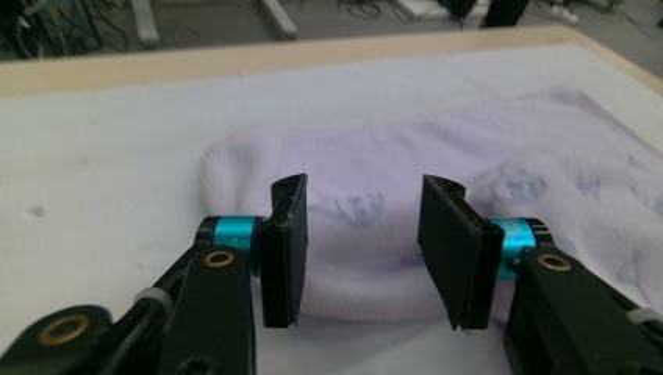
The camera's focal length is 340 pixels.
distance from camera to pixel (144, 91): 22 cm
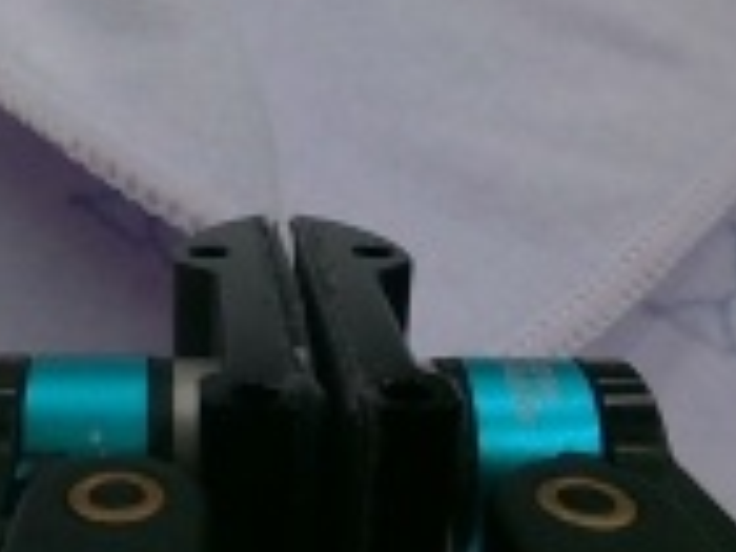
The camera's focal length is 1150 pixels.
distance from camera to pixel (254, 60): 19 cm
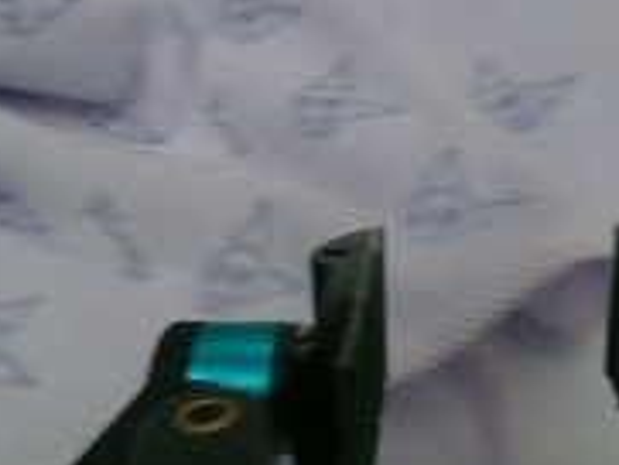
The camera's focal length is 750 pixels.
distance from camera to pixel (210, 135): 19 cm
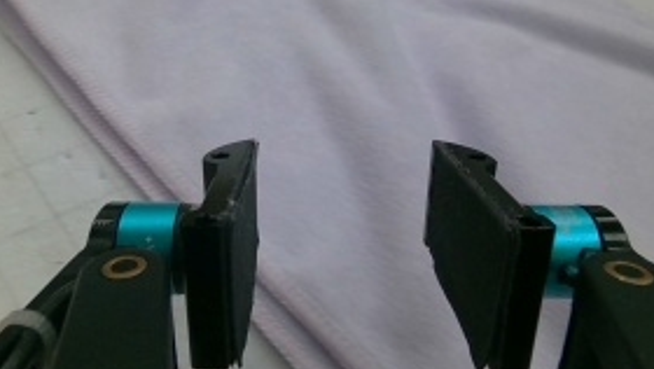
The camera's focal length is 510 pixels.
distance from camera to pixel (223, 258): 7 cm
